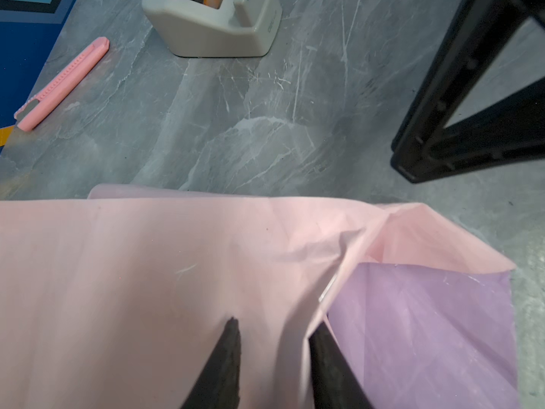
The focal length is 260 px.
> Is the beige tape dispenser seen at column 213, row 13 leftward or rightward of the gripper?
Left
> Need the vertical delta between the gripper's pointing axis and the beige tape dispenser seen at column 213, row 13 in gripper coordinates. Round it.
Up: 11 cm
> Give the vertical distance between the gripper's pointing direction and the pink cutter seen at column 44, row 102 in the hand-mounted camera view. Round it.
Up: 4 cm
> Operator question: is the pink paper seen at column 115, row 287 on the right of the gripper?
Nope
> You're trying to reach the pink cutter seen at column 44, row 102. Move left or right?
Left
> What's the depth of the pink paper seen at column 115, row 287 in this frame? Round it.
Around 11 cm
